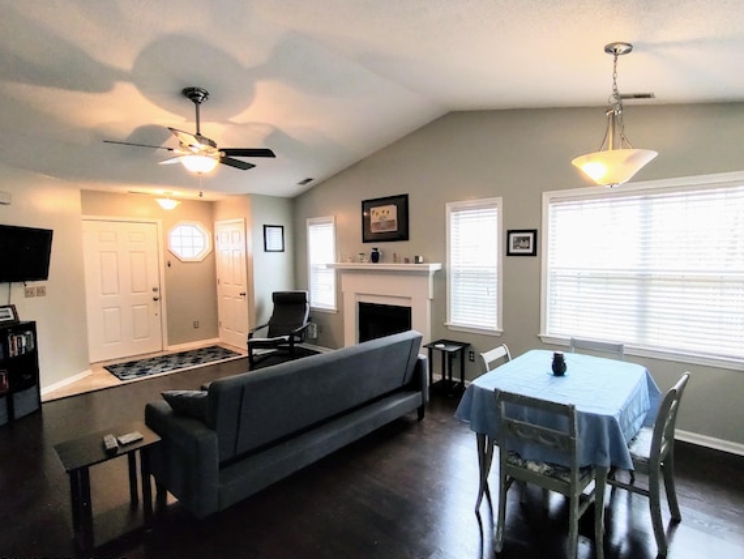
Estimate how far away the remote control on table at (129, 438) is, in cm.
231.4
